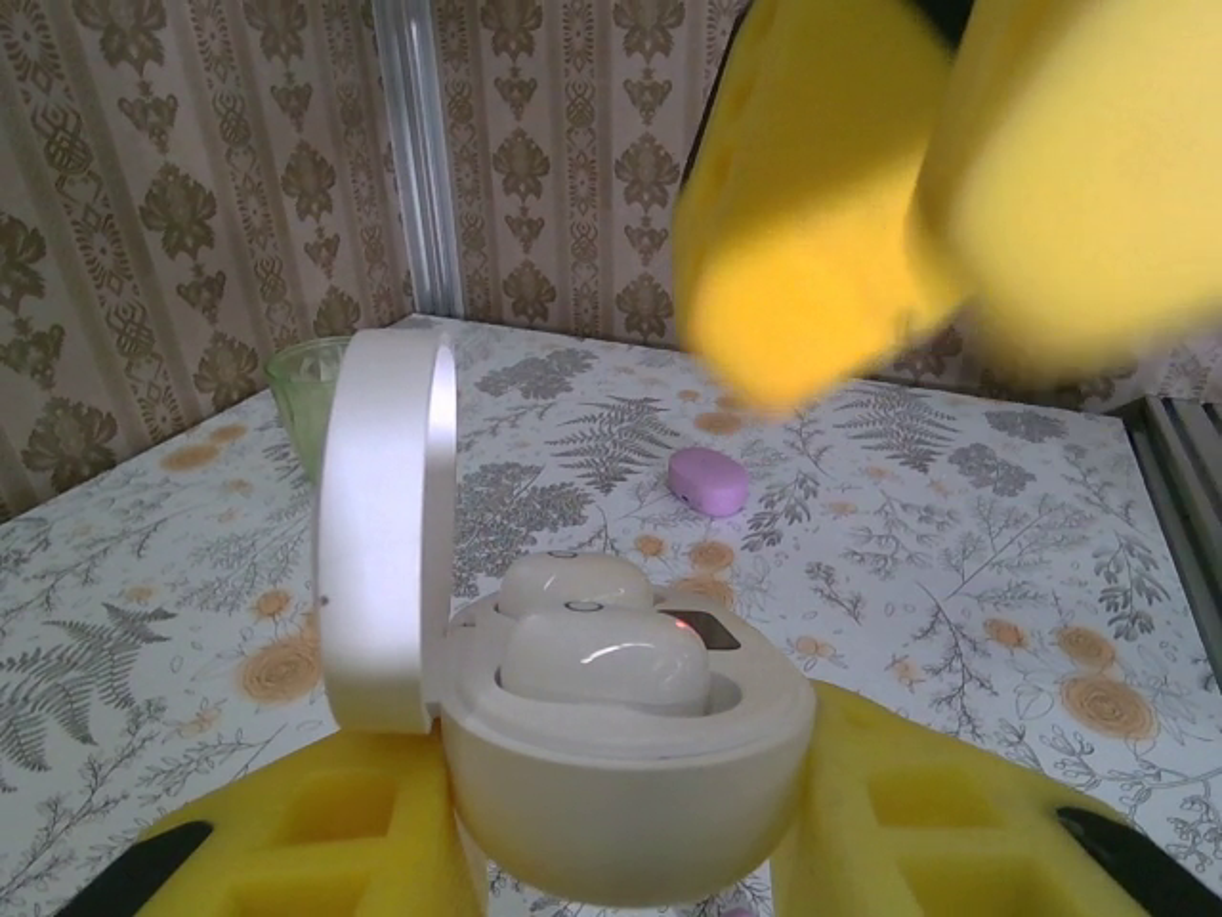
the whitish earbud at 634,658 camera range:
7.0 centimeters
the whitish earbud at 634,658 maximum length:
1.9 centimeters
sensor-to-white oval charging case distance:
6.1 centimeters
